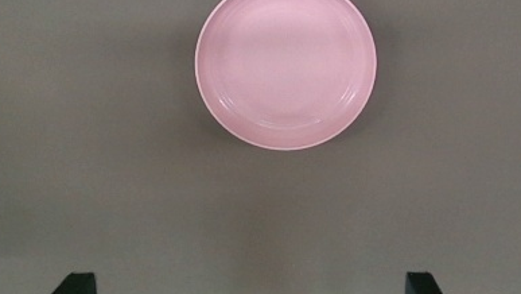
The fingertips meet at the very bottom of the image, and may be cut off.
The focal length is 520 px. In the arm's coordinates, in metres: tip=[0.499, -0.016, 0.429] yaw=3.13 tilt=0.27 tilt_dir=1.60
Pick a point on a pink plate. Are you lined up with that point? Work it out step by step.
Pink plate: pixel (286, 57)
Where the gripper would land: (270, 4)
Gap right in the image ≈ 0.016 m
Gap up in the image ≈ -0.060 m
Image right, in the arm's axes = (cos(yaw), sin(yaw)) = (cos(3.13), sin(3.13)) = (-1.000, 0.012)
Image up, in the arm's axes = (-sin(yaw), cos(yaw)) = (-0.012, -1.000)
Move = gap right × image right + gap up × image up = 0.016 × (-1.000, 0.012) + (-0.060) × (-0.012, -1.000) = (-0.015, 0.060) m
Goal = tip + move = (0.499, -0.016) + (-0.015, 0.060) = (0.484, 0.044) m
Distance to move = √((-0.015)² + 0.060²) = 0.062 m
Lined up (within 0.02 m)? 0.062 ≥ 0.02, so no
